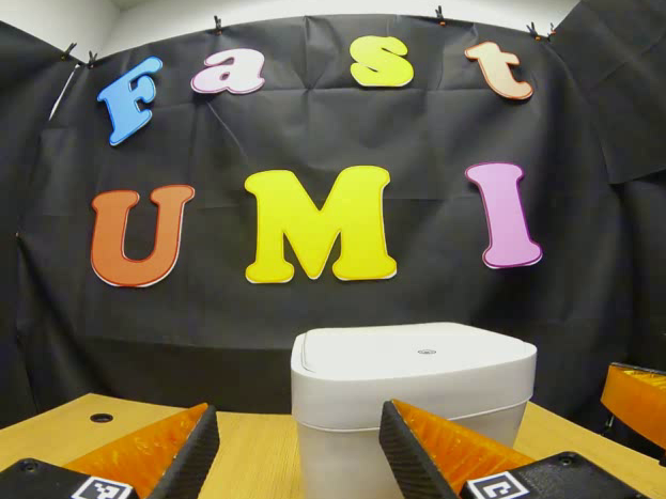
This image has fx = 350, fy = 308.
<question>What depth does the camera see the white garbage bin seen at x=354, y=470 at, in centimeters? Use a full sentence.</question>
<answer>The depth of the white garbage bin seen at x=354, y=470 is 18.7 centimeters.</answer>
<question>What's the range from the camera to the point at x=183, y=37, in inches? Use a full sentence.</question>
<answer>Seen from the camera, the point at x=183, y=37 lies at a depth of 32.0 inches.</answer>
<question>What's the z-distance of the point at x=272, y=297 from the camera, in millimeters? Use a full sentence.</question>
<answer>The range from the camera to the point at x=272, y=297 is 670 millimeters.</answer>
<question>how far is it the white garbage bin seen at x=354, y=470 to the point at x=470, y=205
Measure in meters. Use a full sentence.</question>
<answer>As the crow flies, the white garbage bin seen at x=354, y=470 to the point at x=470, y=205 is 0.675 meters.</answer>
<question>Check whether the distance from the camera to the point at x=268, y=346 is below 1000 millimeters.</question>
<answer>yes</answer>
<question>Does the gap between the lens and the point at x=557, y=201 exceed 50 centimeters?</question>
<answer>yes</answer>
